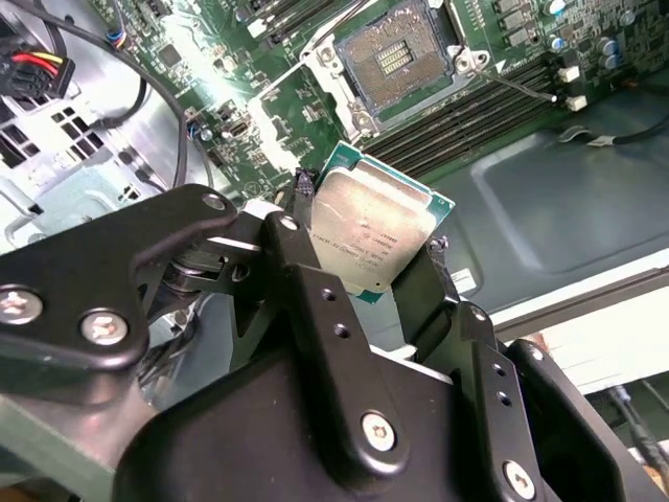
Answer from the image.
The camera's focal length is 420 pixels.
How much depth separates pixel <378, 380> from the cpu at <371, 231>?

2.9 inches

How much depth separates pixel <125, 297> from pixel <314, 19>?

6.9 inches

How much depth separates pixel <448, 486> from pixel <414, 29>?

6.9 inches

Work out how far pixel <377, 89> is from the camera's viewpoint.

10.4 inches

